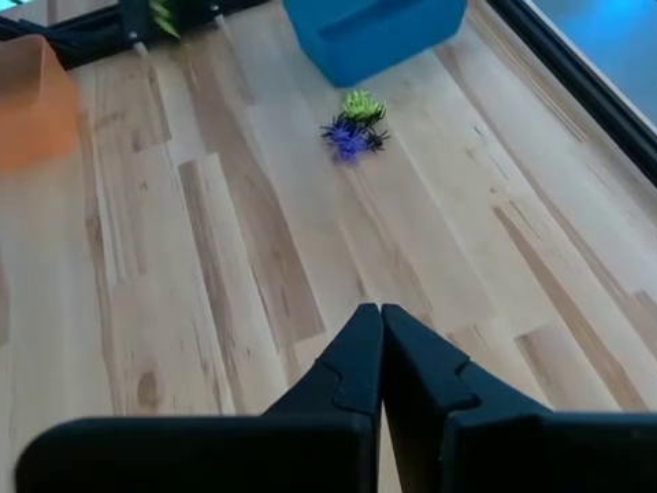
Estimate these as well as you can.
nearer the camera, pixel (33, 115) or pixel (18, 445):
pixel (18, 445)
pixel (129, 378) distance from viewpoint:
14.6 inches
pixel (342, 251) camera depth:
15.7 inches
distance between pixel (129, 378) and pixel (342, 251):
8.2 inches
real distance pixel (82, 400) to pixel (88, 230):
6.6 inches
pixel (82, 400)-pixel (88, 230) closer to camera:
pixel (82, 400)
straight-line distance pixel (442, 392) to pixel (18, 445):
16.4 inches
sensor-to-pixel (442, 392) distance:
2.5 inches
